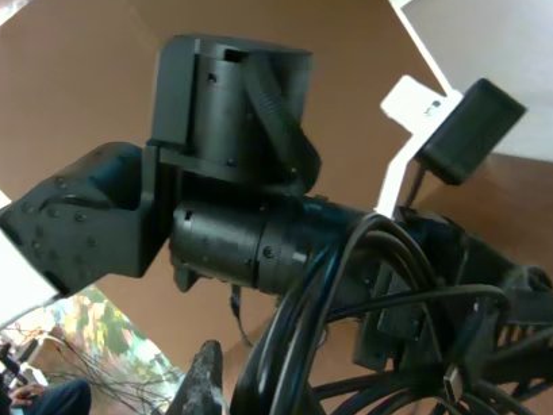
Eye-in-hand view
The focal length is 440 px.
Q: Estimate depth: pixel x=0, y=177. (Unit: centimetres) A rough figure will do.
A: 78
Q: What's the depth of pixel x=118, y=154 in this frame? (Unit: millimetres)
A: 247
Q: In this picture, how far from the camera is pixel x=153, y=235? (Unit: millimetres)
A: 215
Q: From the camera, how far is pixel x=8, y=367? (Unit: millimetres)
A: 2001
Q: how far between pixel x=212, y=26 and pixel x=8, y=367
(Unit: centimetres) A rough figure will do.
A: 198
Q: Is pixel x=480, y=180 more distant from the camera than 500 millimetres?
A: Yep
